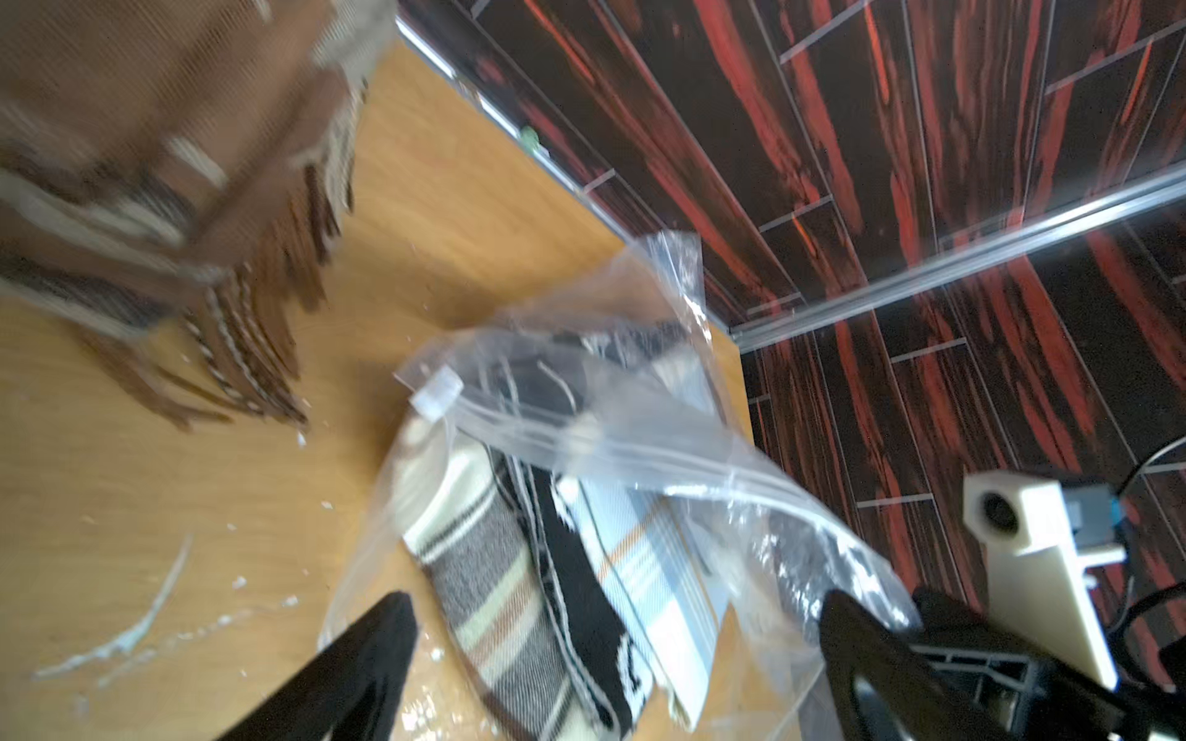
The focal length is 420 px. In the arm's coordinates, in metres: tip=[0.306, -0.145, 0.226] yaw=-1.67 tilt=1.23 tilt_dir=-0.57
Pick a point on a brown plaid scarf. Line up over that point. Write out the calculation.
Brown plaid scarf: at (179, 114)
Where the gripper would land: (271, 618)
Offset right in the image: about -0.113 m
Offset up in the image: about 0.153 m
Image right, in the arm's axes = (cos(yaw), sin(yaw)) = (cos(-1.67), sin(-1.67)) = (-0.099, -0.995)
Image up, in the arm's axes = (-sin(yaw), cos(yaw)) = (0.995, -0.099)
Move = offset right * image right + offset up * image up = -0.113 * (-0.099, -0.995) + 0.153 * (0.995, -0.099) = (0.163, 0.097) m
Target = tip + move = (0.306, -0.145) + (0.163, 0.097) = (0.469, -0.048) m
Distance to move = sqrt(0.163^2 + 0.097^2) = 0.190 m
Already lined up (within 0.02 m)? 0.190 >= 0.02, so no
